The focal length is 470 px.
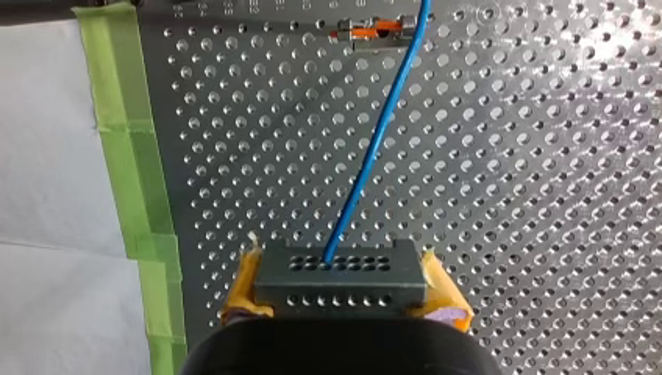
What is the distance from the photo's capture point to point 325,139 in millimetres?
378

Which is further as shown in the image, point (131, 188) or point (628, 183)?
point (131, 188)

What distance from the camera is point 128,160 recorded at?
1.334ft

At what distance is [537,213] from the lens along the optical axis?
37.5 cm

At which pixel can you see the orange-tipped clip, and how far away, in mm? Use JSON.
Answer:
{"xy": [373, 30], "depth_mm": 195}

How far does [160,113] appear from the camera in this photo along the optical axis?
389mm

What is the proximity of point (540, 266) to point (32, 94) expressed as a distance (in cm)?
45.2

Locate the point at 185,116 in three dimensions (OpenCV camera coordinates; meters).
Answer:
(-0.122, -0.069, 0.387)

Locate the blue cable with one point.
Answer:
(375, 141)

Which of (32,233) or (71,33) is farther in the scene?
(32,233)

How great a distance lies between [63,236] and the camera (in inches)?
17.46

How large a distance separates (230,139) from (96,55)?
0.13 metres

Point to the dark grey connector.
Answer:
(339,271)

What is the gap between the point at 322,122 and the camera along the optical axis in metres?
0.37

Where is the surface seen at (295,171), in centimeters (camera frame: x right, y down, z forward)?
(-3.1, -2.5, 39.0)

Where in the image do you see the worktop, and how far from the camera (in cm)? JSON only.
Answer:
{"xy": [547, 194], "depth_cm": 37.0}

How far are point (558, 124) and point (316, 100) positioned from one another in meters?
0.18

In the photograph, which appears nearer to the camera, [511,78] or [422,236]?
[511,78]

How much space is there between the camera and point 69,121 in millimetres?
404

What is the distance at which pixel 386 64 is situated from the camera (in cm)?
35.5

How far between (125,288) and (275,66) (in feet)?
0.85
